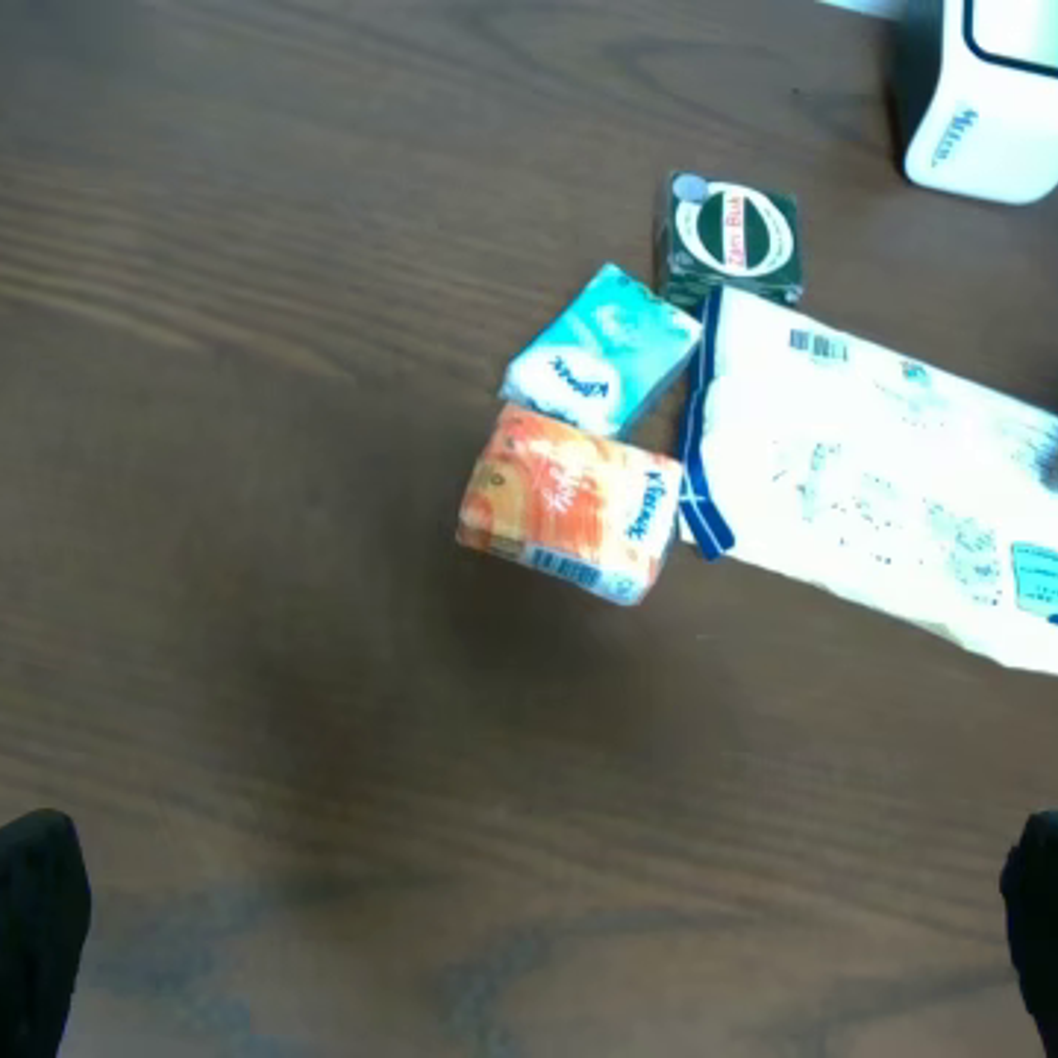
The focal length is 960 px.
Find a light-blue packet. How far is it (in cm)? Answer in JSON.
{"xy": [606, 357], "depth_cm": 37.3}
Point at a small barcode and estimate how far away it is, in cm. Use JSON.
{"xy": [548, 562], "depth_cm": 34.7}
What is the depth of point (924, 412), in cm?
37.9
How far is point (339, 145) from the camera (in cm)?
44.2
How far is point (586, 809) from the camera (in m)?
0.324
